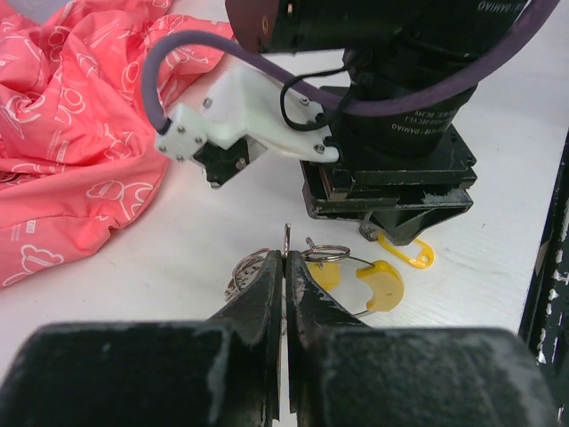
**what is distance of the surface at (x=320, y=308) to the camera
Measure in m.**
roughly 0.086 metres

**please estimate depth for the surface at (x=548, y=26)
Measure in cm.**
roughly 39.6 centimetres

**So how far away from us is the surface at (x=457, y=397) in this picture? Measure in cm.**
roughly 2.9 centimetres

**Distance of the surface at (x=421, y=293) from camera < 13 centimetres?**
no

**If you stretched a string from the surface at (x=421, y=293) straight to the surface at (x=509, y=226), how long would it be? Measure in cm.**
roughly 9.8 centimetres

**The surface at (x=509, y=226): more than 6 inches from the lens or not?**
yes

